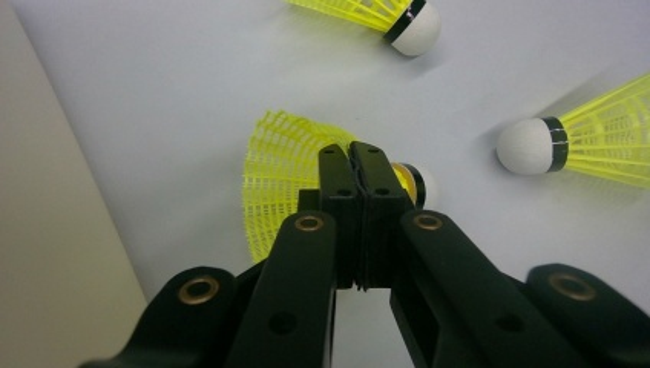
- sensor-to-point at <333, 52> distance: 18.6 centimetres.
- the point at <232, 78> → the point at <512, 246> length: 16.5 centimetres.
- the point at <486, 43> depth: 19.5 centimetres.
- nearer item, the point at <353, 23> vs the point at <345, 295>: The point at <345, 295>.
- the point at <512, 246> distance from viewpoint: 15.9 centimetres.
